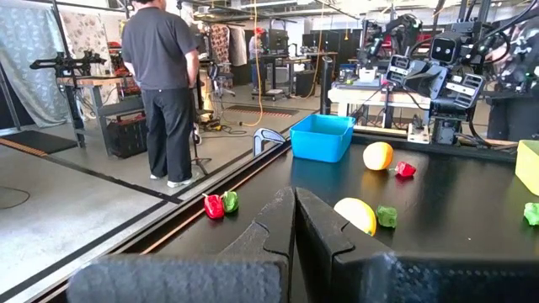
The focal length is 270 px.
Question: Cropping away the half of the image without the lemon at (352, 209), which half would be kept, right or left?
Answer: Right.

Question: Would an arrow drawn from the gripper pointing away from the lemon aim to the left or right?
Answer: Left.

